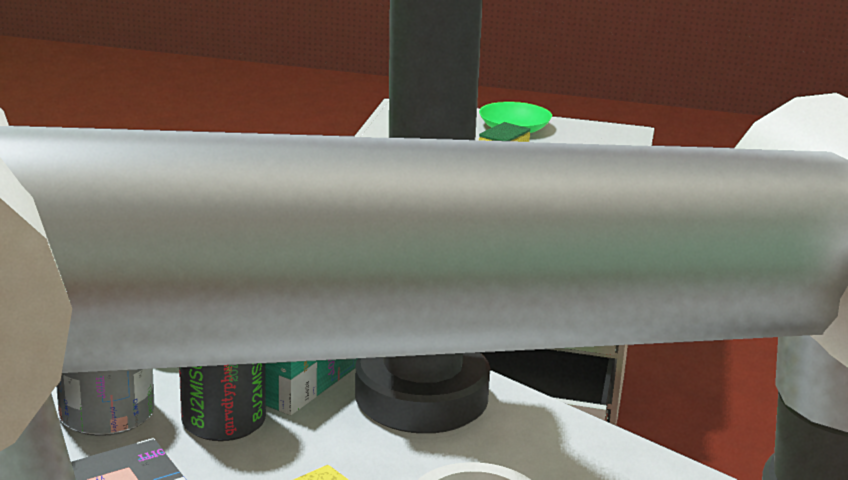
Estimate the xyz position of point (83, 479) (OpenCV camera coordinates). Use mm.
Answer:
(-232, 163, 887)

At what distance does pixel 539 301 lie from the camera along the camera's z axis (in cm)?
43.0

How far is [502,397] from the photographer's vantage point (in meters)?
1.077

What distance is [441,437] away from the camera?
1.018 meters

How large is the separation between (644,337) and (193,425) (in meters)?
0.597

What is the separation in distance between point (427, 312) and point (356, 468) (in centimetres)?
58.3

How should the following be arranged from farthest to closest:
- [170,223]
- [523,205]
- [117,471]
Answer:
[117,471], [523,205], [170,223]

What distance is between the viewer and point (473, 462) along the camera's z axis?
989mm

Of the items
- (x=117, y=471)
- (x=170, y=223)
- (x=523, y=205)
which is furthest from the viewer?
(x=117, y=471)

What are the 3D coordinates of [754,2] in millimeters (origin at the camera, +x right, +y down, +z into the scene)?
(1046, -752, 4115)

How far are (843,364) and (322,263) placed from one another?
24.6 cm

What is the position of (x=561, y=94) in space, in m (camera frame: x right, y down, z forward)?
(0.462, -0.489, 4.369)

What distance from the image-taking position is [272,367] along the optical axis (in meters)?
1.030

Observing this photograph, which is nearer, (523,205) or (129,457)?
(523,205)

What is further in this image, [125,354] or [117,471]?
[117,471]

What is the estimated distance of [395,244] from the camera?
1.317 feet

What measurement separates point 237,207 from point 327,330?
0.049 meters

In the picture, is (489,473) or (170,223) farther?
(489,473)

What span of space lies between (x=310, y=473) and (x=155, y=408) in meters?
0.183

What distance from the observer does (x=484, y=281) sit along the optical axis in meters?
0.417

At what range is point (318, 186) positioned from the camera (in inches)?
15.59

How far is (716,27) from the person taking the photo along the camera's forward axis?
4171mm

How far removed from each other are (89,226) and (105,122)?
368.9 cm
